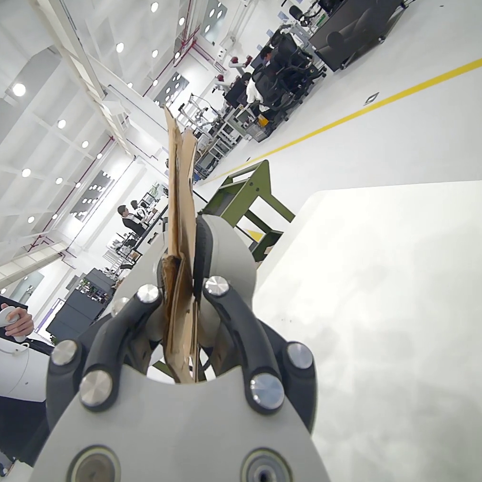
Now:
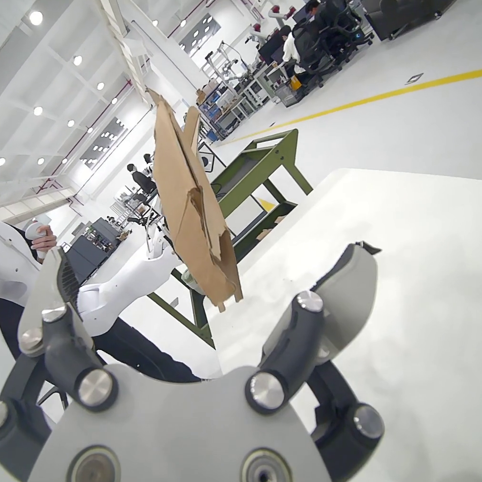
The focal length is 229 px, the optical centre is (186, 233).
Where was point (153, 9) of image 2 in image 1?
[127, 73]
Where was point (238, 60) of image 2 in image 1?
[208, 108]
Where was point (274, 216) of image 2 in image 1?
[264, 247]
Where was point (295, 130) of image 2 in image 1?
[265, 162]
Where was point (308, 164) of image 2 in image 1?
[285, 191]
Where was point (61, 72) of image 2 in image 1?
[46, 136]
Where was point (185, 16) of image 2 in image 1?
[156, 77]
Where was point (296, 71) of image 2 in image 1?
[261, 109]
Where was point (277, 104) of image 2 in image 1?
[249, 141]
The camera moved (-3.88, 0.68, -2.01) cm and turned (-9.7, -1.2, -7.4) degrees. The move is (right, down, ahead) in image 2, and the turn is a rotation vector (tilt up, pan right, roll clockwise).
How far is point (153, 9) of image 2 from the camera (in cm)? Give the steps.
Match in image 1: (127, 73)
Lens distortion: too large to triangulate
Depth ≈ 490.8 cm
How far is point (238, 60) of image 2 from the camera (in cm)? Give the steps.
Match in image 1: (208, 108)
Lens distortion: too large to triangulate
Depth ≈ 545.4 cm
